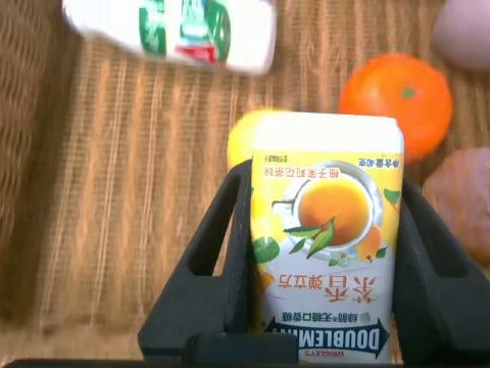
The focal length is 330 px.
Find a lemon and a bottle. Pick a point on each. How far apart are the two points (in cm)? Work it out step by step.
Lemon: pixel (243, 133), depth ~ 19.8 cm
Bottle: pixel (215, 34), depth ~ 21.9 cm
Difference across the image ~ 7.3 cm
Depth difference = 21.9 - 19.8 = 2.1 cm
Total distance = sqrt(difference across the image**2 + depth difference**2) = sqrt(7.3**2 + 2.1**2) = 7.6 cm
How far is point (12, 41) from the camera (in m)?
0.221
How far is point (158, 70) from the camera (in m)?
0.263
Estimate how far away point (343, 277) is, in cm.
9.9
